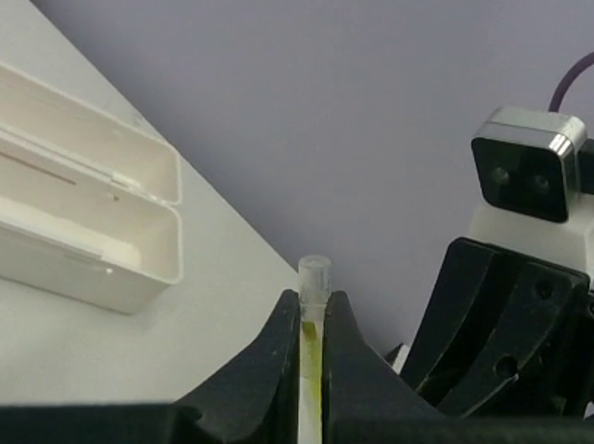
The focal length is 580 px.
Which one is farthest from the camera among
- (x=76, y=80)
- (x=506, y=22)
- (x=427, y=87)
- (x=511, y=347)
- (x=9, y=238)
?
(x=76, y=80)

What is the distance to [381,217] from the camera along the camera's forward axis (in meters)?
0.720

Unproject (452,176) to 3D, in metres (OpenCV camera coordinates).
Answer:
(0.185, -0.054, 0.673)

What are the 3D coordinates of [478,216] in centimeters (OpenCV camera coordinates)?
(8.2, -0.3, 25.4)

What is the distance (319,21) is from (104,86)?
0.281m

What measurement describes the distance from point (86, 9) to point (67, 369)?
21.37 inches

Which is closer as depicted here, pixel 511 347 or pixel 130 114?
pixel 511 347

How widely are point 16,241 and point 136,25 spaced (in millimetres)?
435

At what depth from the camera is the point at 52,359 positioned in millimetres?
443

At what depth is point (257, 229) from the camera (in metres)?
0.788

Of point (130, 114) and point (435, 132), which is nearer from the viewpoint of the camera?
point (435, 132)

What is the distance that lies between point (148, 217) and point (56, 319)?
0.131 metres

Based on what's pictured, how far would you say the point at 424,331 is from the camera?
9.00 inches

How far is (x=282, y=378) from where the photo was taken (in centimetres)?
9.1

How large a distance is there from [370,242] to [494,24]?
296 millimetres

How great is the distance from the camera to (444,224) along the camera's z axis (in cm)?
69.2

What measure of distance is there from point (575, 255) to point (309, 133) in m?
0.524

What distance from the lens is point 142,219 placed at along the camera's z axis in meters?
0.559

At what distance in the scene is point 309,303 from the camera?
136 millimetres

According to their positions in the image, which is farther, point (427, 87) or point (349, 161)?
point (349, 161)

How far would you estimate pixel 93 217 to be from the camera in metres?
0.546

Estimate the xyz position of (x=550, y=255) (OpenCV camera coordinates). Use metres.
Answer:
(0.106, 0.014, 0.232)

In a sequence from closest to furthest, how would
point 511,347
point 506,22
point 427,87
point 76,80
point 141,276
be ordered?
point 511,347 < point 141,276 < point 506,22 < point 427,87 < point 76,80
